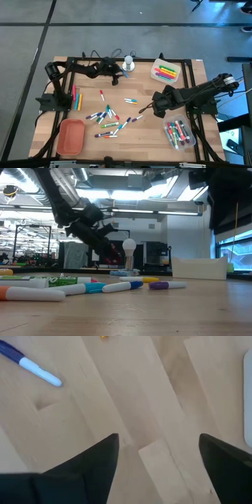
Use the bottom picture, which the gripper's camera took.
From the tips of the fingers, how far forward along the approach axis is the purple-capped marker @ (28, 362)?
about 10.7 cm
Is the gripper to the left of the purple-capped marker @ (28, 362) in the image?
no
